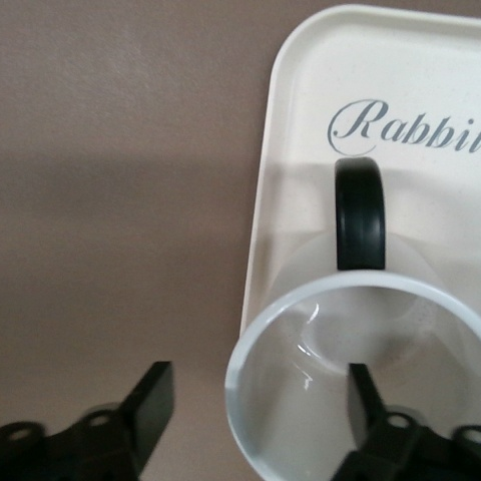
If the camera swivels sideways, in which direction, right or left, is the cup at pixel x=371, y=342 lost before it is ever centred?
left
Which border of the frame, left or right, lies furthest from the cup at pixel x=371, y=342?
left
